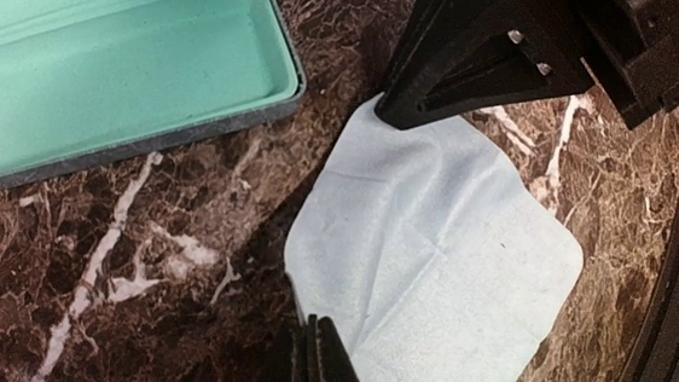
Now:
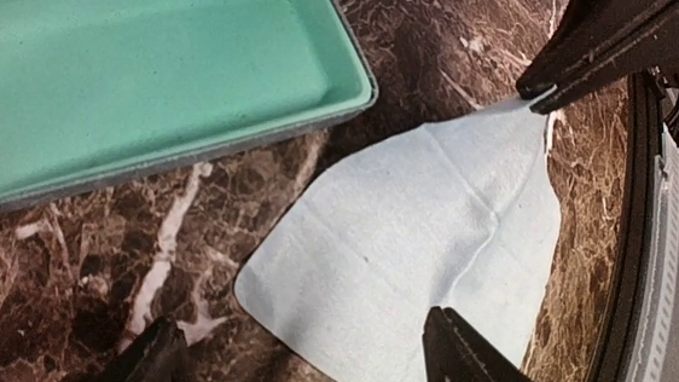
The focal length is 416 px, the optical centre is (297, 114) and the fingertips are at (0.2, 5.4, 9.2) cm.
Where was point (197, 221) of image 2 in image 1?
[145, 200]
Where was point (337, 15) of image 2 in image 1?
[277, 22]
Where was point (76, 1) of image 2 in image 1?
[68, 35]
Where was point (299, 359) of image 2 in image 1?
[218, 328]
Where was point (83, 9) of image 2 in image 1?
[75, 40]
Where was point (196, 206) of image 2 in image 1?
[145, 187]
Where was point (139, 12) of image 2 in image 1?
[117, 38]
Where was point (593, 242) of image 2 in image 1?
[626, 249]
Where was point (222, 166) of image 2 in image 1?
[171, 156]
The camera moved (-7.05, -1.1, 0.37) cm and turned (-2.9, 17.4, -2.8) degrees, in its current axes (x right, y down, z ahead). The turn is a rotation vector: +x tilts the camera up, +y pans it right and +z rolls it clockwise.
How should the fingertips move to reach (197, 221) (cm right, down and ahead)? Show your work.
Match in image 1: (145, 200)
Lens distortion: small
With the camera's turn undone = (145, 200) rotated by (2.9, -17.4, 2.8) degrees = (-24, 180)
Shift in x = -24 - 197 = -221 px
Pixels from centre = -24 - 297 = -321 px
Depth = (focal length * move right - pixels from centre * move ahead) / shift = (416 * (-7.05) - (-321) * 0.37) / (-221) = (-2932.8 - (-118.77)) / (-221) = -2814.03 / (-221) = 12.7 cm
Right of the camera: about -3.2 cm
Down from the camera: about 3.4 cm
From the fingertips = (right, down, depth) - fingertips = (-3.2, 3.4, 12.7) - (0.2, 5.4, 9.2) = (-3.4, -2.0, 3.5) cm
If I closed now, would that point be between the fingertips? no
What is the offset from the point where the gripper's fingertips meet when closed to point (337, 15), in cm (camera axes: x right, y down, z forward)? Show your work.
Match in image 1: (277, 22)
Lens distortion: small
With the camera's turn undone = (277, 22) rotated by (2.9, -17.4, 2.8) degrees = (149, -11)
Shift in x = 149 - 337 = -188 px
Pixels from centre = 149 - 297 = -148 px
Depth = (focal length * move right - pixels from centre * move ahead) / shift = (416 * (-7.05) - (-148) * 0.37) / (-188) = (-2932.8 - (-54.76)) / (-188) = -2878.04 / (-188) = 15.3 cm
Right of the camera = (x - centre x) * depth / focal length = (337 - 297) * 15.3 / 416 = 1.5 cm
Down from the camera = (y - centre y) * depth / focal length = (15 - 114) * 15.3 / 416 = -3.6 cm
From the fingertips = (right, down, depth) - fingertips = (1.5, -3.6, 15.3) - (0.2, 5.4, 9.2) = (1.3, -9.0, 6.1) cm
If I closed now, would that point be between the fingertips? no
